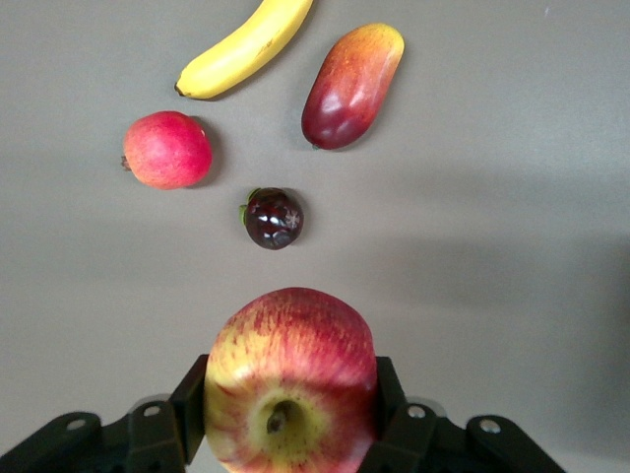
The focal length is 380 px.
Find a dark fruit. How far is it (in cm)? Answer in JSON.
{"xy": [273, 218], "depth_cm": 36.3}
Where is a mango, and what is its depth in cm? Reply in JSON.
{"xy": [352, 85], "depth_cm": 32.5}
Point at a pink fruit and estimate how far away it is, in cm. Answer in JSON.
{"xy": [166, 149], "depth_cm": 34.4}
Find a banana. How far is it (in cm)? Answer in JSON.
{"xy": [246, 47], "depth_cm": 34.5}
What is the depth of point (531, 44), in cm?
35.5
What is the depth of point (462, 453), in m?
0.102
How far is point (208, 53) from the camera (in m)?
0.354
